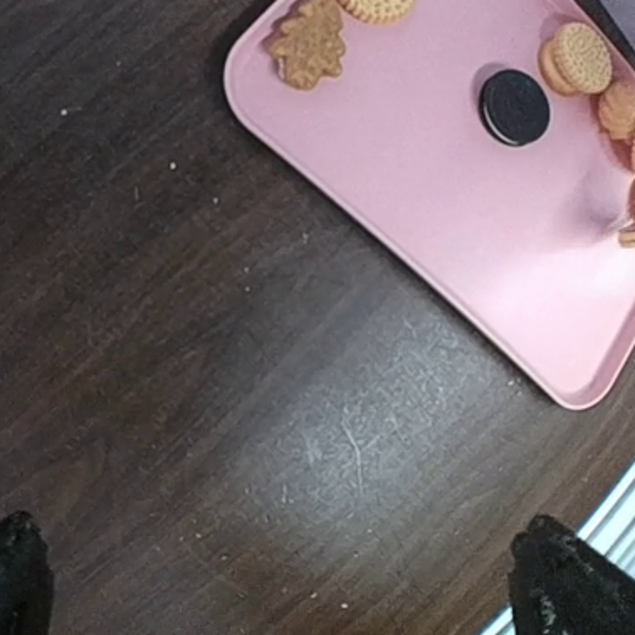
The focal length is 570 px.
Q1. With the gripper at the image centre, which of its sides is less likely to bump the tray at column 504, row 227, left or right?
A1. left

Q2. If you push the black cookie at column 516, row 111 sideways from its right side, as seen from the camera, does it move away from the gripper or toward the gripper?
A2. toward the gripper

